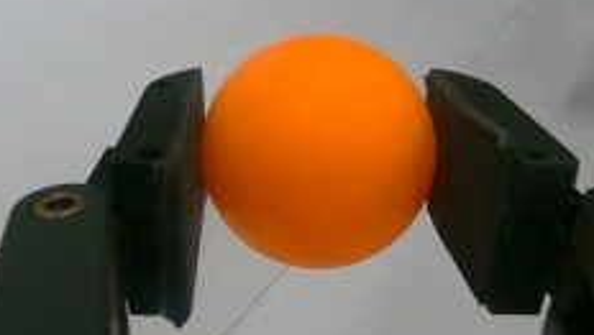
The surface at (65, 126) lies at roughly 0.264 m from the camera.
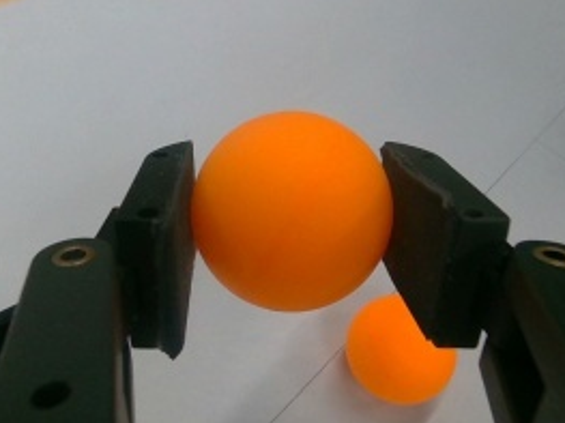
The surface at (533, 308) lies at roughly 0.069 m from the camera.
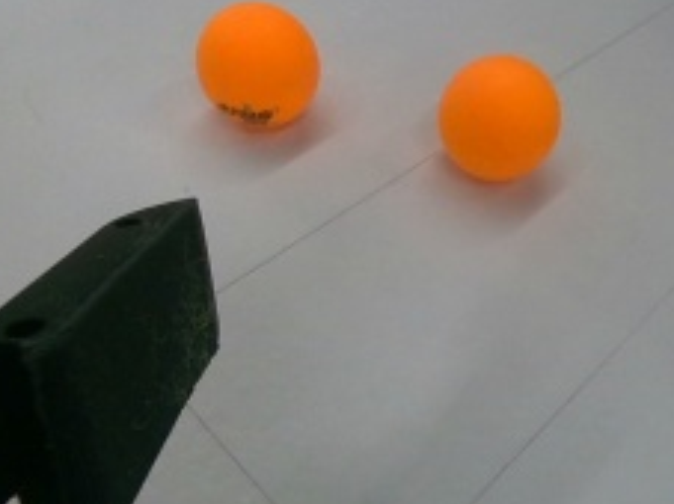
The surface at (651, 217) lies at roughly 0.208 m from the camera.
